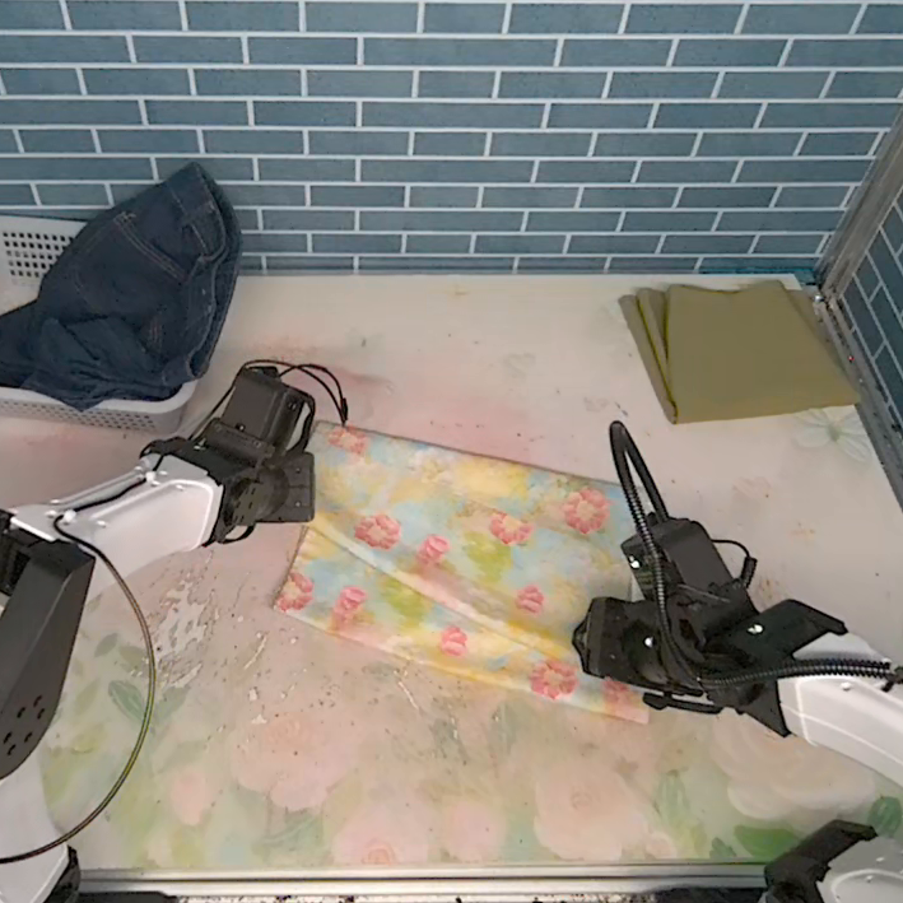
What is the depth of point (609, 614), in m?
0.796
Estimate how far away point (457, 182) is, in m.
1.166
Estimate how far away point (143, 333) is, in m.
1.110
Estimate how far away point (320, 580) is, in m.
0.956
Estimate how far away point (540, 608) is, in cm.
93.2
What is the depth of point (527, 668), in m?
0.898
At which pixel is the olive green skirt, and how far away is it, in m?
(762, 348), 1.132 m
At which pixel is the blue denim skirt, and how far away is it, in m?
(142, 296), 1.165 m
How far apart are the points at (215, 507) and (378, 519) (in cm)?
34.1
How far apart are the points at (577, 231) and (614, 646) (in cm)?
60.8
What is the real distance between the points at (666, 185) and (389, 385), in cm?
43.2
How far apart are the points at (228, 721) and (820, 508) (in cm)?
66.8
